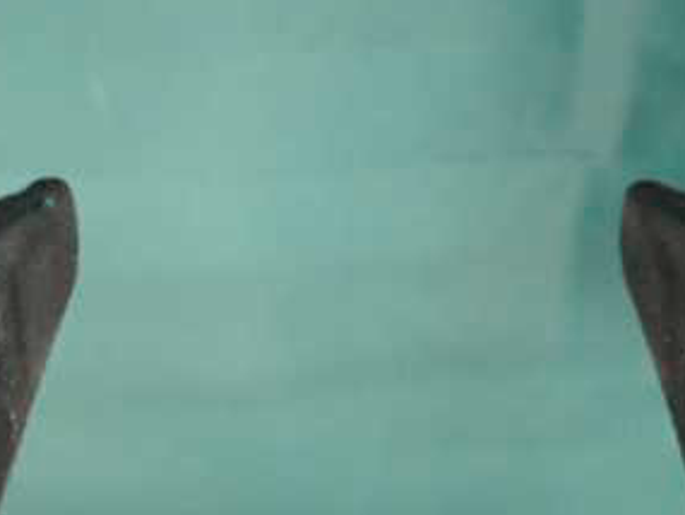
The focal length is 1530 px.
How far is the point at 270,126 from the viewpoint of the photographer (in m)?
0.432

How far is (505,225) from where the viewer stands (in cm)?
45.5

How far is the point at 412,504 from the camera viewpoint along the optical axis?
20.25 inches

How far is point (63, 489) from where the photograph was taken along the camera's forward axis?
19.82 inches

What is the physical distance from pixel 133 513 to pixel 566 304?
6.26 inches

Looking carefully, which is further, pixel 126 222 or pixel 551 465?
pixel 551 465

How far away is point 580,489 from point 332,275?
0.397ft

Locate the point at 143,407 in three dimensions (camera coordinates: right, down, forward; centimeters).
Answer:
(-6.3, 4.7, 48.6)

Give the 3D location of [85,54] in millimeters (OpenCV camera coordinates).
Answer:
(-70, -56, 416)

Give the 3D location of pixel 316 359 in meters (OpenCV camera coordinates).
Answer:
(-0.008, 0.032, 0.479)

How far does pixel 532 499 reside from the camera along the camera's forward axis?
0.516m

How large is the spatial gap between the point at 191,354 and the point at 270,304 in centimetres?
3.1

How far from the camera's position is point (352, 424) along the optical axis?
49.4cm

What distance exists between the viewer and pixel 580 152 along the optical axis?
443 mm

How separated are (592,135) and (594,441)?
115mm

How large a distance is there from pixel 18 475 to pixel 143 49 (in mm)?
160

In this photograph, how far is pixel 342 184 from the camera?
1.457ft

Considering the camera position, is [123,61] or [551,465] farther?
[551,465]

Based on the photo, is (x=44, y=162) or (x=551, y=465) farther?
(x=551, y=465)

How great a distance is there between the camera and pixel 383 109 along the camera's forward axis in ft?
1.415

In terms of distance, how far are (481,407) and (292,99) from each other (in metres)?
0.127
